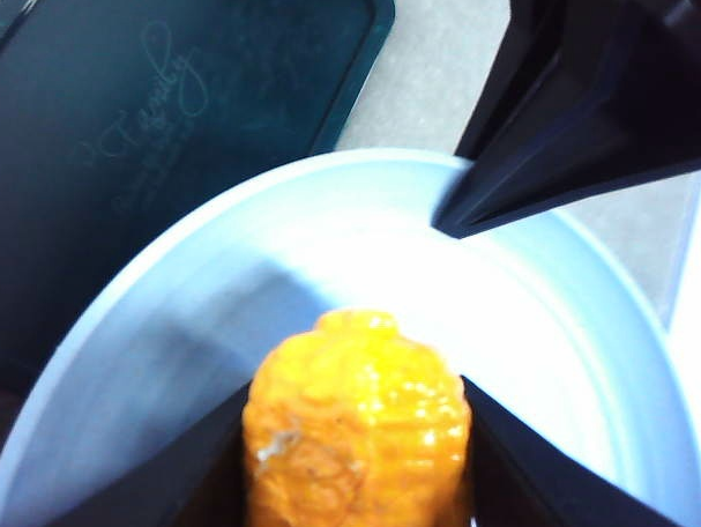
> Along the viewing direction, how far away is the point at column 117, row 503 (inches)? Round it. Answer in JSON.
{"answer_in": 3}
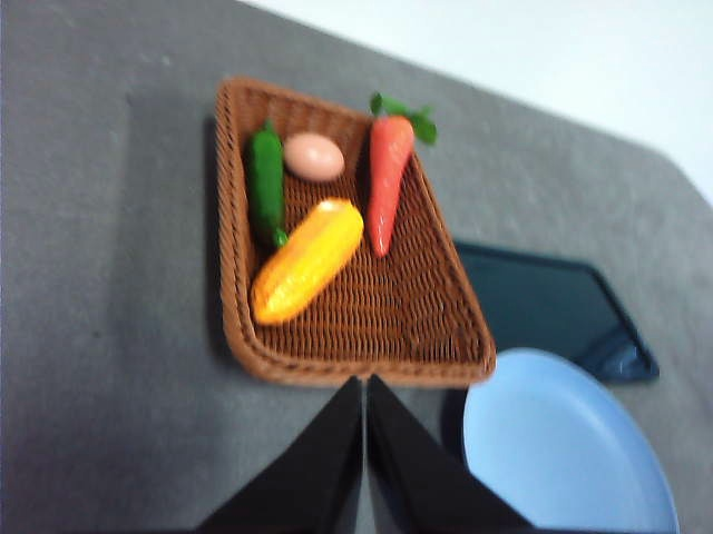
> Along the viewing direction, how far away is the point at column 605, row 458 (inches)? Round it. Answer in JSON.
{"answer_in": 18}
